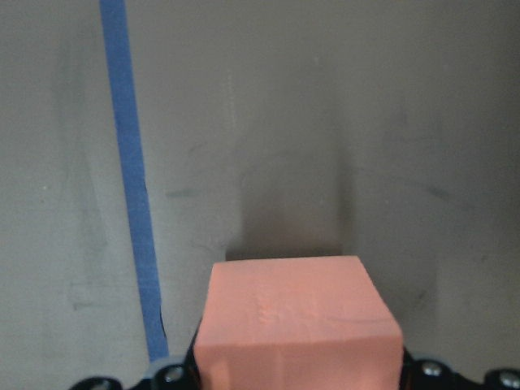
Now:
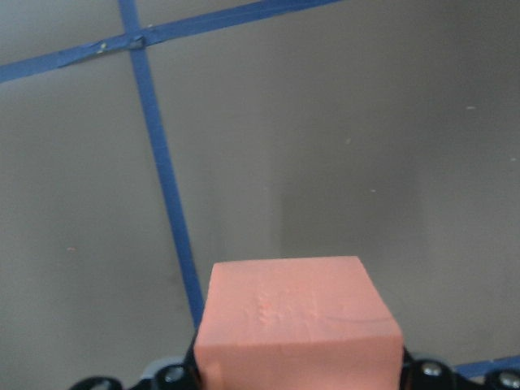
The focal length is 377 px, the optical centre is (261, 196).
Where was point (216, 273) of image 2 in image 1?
moved
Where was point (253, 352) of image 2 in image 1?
moved
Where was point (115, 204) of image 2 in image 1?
out of view
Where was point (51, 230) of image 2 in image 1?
out of view
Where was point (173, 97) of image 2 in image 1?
out of view
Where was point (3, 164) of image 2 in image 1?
out of view
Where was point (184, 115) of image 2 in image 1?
out of view
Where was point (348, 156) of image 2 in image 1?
out of view
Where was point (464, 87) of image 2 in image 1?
out of view
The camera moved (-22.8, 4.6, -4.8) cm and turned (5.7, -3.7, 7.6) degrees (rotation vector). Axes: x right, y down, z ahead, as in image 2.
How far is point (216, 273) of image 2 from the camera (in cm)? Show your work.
Match in image 1: it moved, so can't triangulate
Depth by eye ≈ 15.5 cm
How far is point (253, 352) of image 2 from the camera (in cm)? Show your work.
Match in image 1: it moved, so can't triangulate
Depth by eye ≈ 11.2 cm
